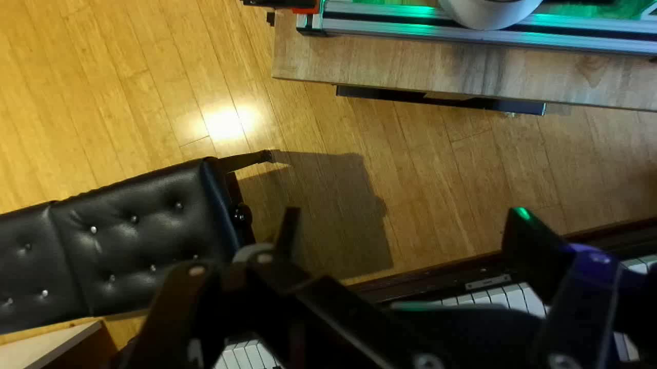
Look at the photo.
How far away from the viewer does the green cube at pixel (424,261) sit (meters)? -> Not in this picture
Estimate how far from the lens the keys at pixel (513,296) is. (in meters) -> 0.56
